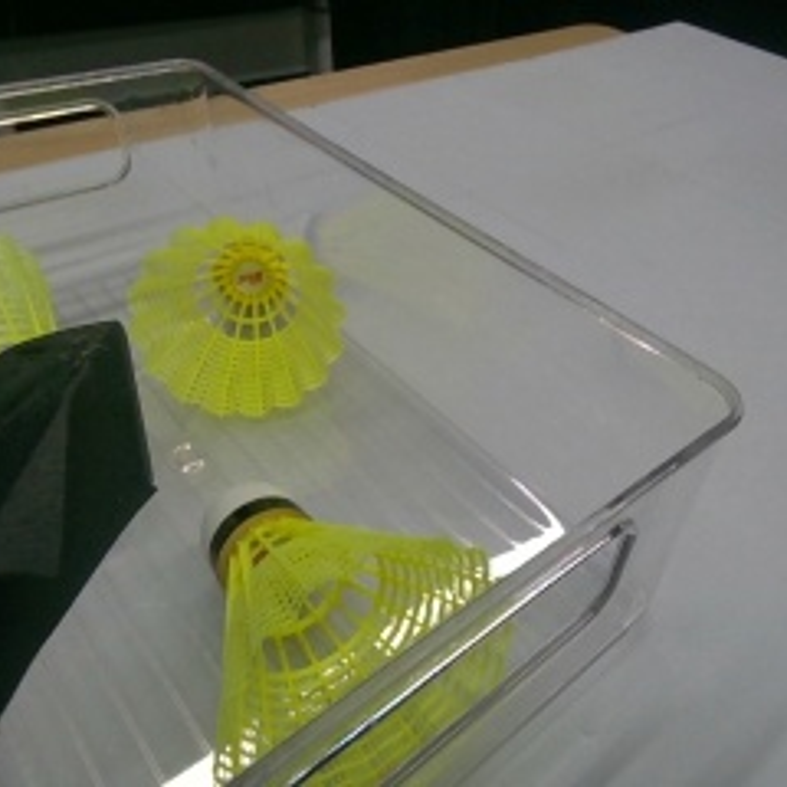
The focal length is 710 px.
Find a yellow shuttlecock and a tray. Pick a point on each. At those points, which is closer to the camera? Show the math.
Yellow shuttlecock: at (231, 300), depth ≈ 24.4 cm
Tray: at (509, 424), depth ≈ 22.0 cm
Comparison: 22.0 < 24.4
Answer: tray
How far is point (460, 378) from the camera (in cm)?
22.8
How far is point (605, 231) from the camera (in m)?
0.36
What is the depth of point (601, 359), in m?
0.17
